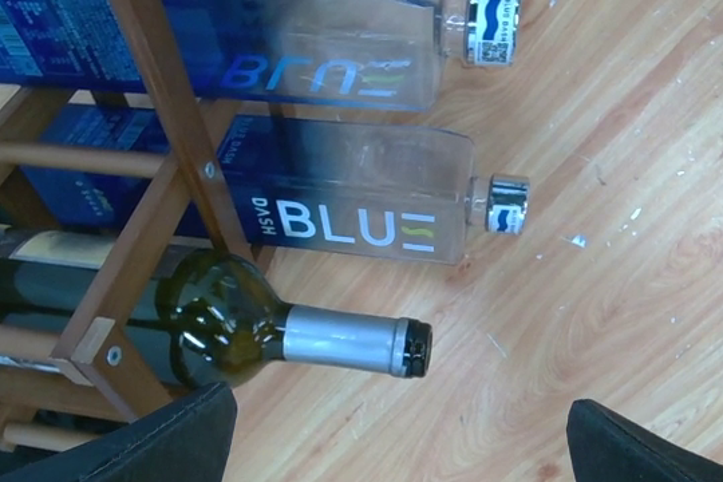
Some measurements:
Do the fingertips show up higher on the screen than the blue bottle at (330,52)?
no
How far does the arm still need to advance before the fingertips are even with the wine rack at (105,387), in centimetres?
about 4.2 centimetres
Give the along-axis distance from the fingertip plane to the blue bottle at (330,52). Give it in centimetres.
about 18.1 centimetres
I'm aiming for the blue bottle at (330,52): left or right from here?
left
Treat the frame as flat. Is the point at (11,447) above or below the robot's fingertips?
below
